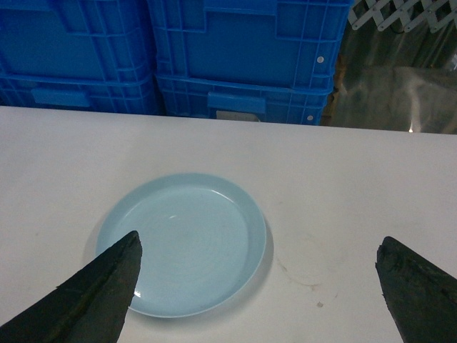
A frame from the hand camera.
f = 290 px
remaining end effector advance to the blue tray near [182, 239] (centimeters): 17
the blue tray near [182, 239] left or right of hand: left
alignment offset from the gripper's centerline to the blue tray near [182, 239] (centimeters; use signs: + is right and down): (-7, 16)
